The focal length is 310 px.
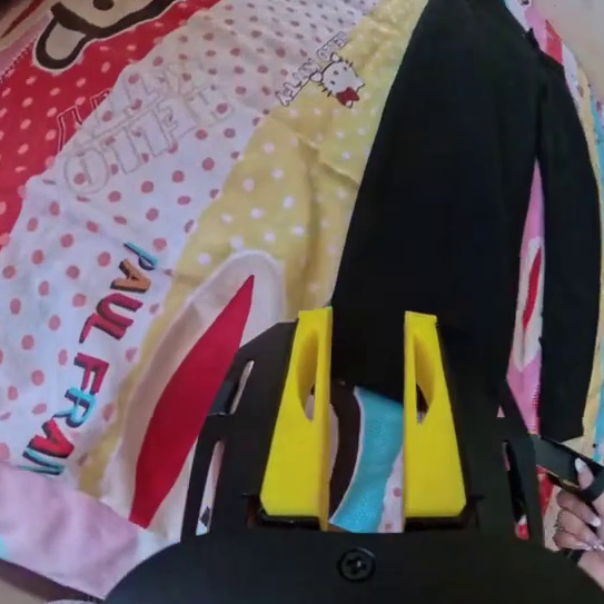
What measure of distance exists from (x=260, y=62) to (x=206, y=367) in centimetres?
23.6

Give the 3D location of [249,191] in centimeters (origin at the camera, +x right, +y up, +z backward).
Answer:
(-3.7, 7.4, -20.8)

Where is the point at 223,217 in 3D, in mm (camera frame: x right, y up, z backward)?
(-53, 55, -202)

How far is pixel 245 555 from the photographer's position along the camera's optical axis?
47mm

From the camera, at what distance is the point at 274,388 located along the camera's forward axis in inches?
3.53

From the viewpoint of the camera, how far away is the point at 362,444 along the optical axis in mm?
216

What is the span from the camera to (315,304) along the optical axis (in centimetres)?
21.8

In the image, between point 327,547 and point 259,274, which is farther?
point 259,274

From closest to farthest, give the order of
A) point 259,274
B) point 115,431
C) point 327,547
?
point 327,547 < point 115,431 < point 259,274

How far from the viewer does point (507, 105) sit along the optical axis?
31.2cm

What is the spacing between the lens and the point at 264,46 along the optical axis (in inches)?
8.69

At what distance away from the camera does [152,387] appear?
168mm

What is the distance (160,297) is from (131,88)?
6.07 inches

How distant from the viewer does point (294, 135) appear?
0.227 m

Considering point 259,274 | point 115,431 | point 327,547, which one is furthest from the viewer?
point 259,274

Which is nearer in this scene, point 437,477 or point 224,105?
point 437,477

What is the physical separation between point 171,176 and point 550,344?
1.604ft

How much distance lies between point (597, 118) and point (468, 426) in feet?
4.650

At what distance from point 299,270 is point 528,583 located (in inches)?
7.97

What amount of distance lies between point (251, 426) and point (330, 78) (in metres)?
0.291

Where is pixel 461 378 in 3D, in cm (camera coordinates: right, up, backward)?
(4.7, -2.3, -8.3)

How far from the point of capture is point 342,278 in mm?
227

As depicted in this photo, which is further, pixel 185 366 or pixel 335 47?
pixel 335 47
